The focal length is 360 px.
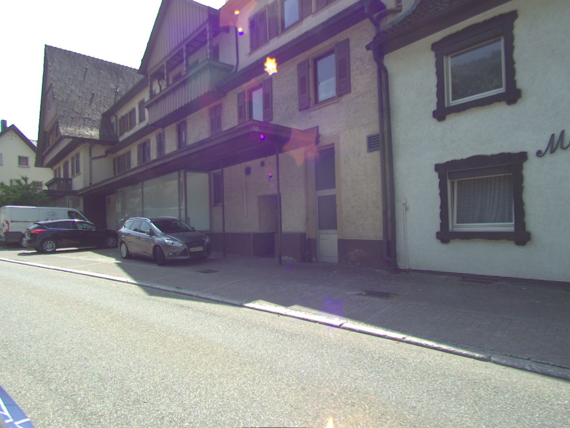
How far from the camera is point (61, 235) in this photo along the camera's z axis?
1585 cm

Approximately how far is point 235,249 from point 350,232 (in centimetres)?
510

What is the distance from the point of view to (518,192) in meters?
6.88

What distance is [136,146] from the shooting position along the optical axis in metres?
21.9

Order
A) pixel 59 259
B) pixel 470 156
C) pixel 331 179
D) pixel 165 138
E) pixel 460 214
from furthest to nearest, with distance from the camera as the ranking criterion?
pixel 165 138
pixel 59 259
pixel 331 179
pixel 460 214
pixel 470 156

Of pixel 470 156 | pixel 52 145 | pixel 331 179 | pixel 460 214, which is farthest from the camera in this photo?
pixel 52 145

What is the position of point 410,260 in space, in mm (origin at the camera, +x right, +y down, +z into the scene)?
(2948, 1071, 8443)

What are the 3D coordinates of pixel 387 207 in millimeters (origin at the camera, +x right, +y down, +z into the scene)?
(2511, -150, 8831)

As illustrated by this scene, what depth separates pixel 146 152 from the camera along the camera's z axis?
66.8 ft

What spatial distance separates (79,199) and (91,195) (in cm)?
165

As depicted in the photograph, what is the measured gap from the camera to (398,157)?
28.6 ft

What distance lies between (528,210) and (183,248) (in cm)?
875

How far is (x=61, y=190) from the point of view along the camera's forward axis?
23.0 metres

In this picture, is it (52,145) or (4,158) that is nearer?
(52,145)

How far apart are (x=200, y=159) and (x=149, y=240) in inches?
128

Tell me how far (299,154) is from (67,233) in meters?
11.7

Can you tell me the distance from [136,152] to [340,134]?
16.2m

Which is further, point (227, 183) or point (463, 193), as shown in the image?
point (227, 183)

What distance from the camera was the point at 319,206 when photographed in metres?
10.8

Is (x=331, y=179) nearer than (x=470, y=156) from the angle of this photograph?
No

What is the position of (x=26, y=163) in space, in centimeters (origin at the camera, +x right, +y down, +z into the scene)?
(-3119, -593, 4203)

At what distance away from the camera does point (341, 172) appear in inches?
389

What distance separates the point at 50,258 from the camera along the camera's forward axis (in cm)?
1358
